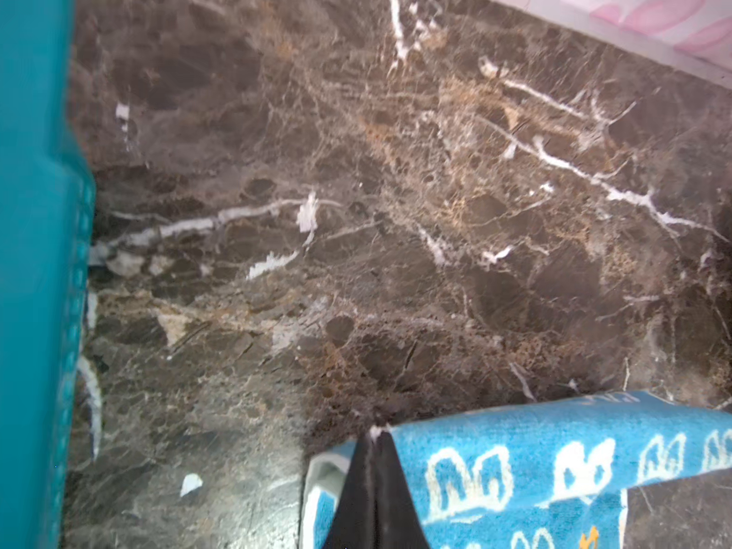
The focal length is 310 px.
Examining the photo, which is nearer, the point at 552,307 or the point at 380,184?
the point at 380,184

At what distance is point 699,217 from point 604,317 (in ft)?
0.52

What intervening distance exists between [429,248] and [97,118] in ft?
0.60

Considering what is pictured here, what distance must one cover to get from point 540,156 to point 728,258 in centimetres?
25.9

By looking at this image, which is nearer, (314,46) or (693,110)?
(314,46)

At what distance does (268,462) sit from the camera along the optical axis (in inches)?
6.64

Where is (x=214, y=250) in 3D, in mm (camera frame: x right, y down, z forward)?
(-79, -12, 162)

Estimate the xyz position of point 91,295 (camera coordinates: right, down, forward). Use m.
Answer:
(-0.127, 0.009, 0.146)

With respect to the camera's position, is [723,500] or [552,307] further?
[723,500]

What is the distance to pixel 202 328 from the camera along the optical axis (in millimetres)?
160

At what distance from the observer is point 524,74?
228 mm

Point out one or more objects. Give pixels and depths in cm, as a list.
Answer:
- teal basket (7,285): 5.5 cm
- blue towel (515,456): 11.9 cm

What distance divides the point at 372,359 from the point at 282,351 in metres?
0.05

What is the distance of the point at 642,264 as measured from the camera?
0.872 ft

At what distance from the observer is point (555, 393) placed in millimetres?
233

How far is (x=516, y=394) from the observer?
0.22m

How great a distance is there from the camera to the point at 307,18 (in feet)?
0.59

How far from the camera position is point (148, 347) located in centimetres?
15.3
